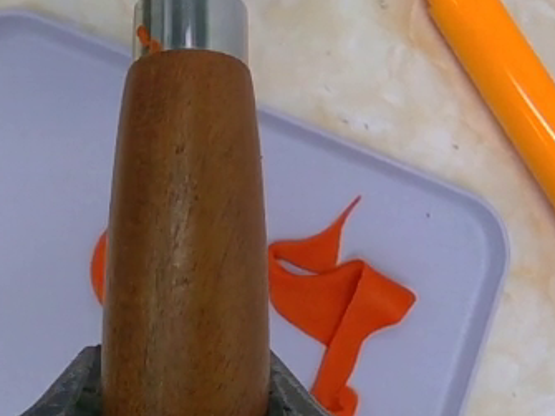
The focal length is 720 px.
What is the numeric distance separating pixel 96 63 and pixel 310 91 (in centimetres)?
11.1

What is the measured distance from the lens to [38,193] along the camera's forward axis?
33.1cm

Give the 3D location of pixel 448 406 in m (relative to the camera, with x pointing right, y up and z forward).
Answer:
(0.094, -0.110, 0.400)

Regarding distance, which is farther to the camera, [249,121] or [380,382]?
[380,382]

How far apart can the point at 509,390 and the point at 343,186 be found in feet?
0.512

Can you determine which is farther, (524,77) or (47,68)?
(524,77)

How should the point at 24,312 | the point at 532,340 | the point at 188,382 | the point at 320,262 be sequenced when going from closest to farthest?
the point at 188,382 < the point at 24,312 < the point at 320,262 < the point at 532,340

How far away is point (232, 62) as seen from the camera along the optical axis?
112 mm

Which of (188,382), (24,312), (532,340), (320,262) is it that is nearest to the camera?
(188,382)

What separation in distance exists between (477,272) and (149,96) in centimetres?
33.4

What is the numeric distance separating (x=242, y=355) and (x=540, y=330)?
365mm

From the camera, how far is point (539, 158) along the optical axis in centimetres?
40.4

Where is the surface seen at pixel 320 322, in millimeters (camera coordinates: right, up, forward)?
(22, -60, 375)

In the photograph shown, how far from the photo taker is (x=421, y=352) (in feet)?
1.304

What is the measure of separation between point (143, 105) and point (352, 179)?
0.284m

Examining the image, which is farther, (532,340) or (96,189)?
(532,340)

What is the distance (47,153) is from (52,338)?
8.8 centimetres

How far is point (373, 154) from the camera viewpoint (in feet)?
1.252

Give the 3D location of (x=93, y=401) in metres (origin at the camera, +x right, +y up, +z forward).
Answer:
(-0.029, -0.031, 0.110)

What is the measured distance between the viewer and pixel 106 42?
339 millimetres

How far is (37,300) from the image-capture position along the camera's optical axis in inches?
12.94

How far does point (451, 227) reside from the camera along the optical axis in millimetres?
407

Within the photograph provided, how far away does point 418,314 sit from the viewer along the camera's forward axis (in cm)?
39.7
